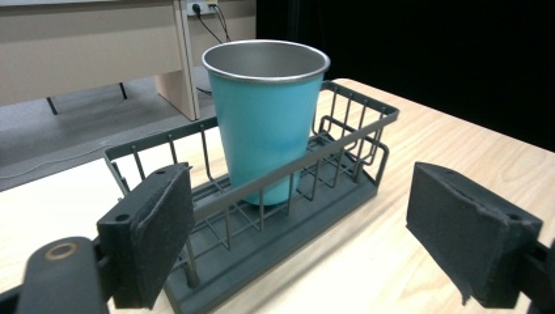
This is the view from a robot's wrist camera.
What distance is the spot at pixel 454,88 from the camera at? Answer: 877 millimeters.
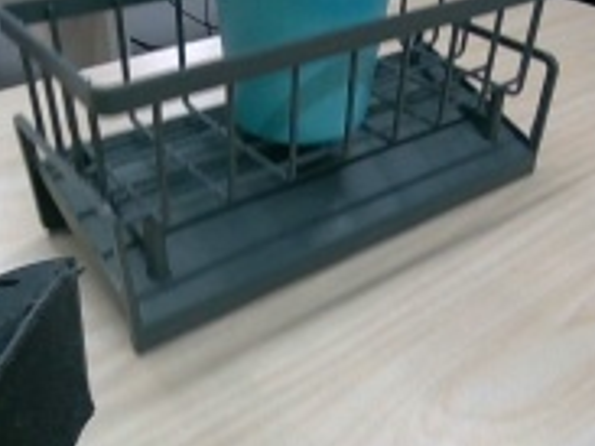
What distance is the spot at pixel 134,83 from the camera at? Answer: 208 millimeters.
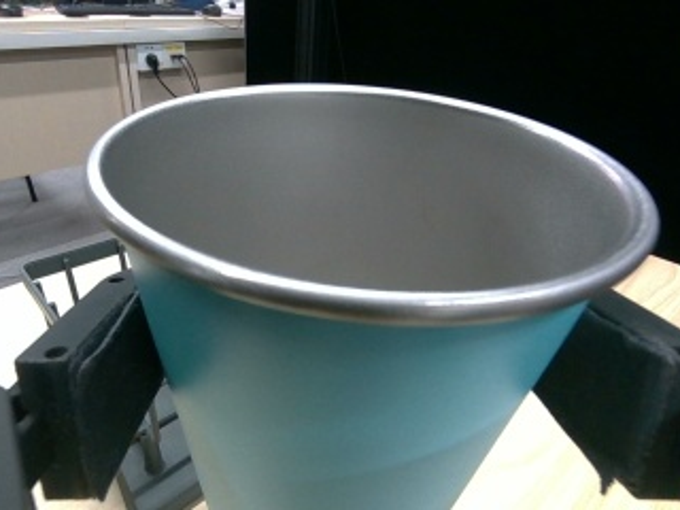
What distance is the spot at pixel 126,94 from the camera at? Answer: 1469 millimeters.
